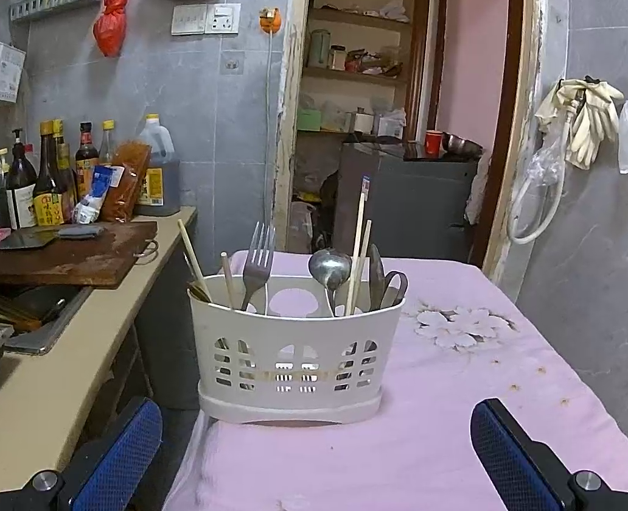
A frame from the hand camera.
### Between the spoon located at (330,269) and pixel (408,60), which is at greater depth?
Pixel (408,60).

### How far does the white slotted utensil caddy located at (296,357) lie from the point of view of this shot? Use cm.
30.3cm.

